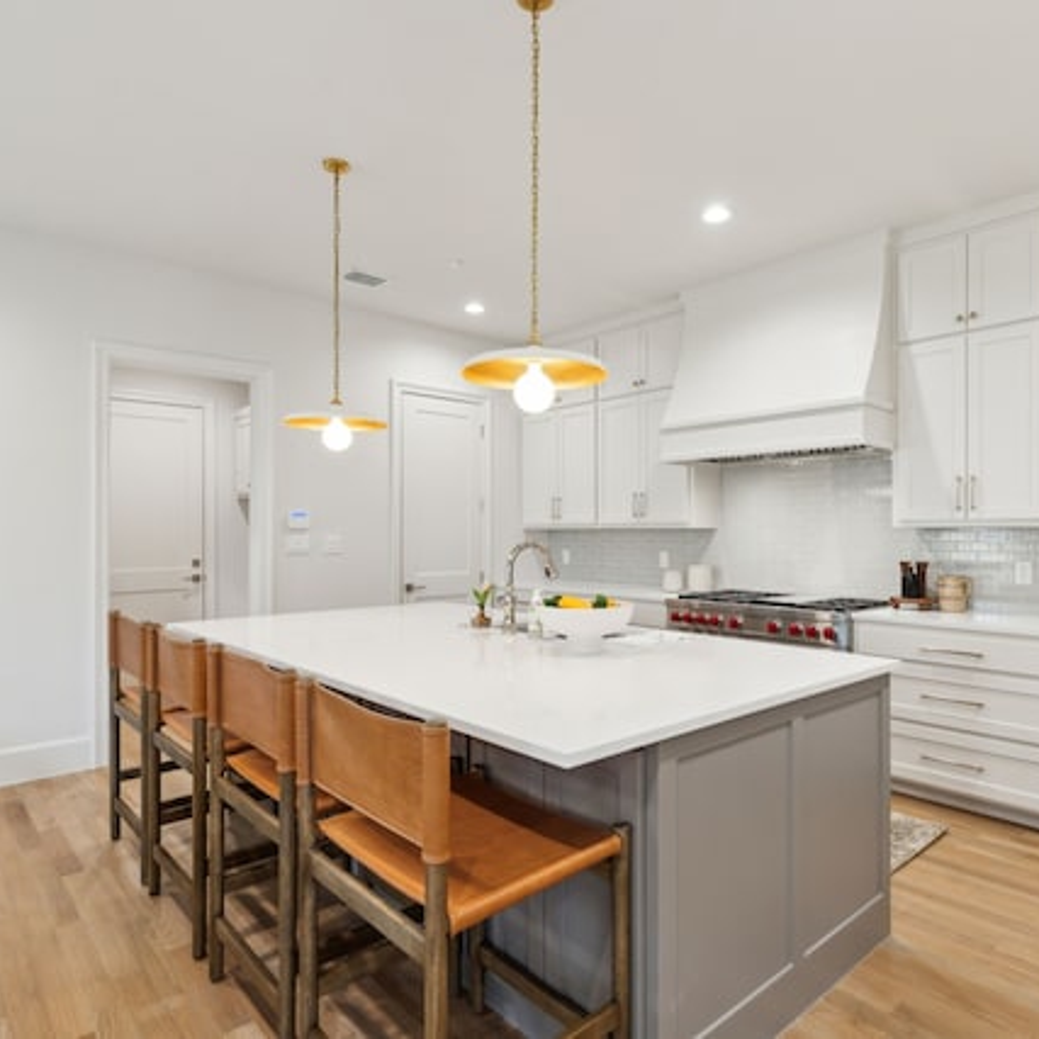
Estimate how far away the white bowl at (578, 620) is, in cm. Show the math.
Endpoints: (538, 623), (632, 617)
Actual size ≈ 28.5 cm
Size in the image = √((632 − 538)² + (623 − 617)²) = 94 px
Focal length ≈ 750 px
Distance = focal length × actual size ÷ size in the image = 750 × 28.5 ÷ 94 = 227.4 cm
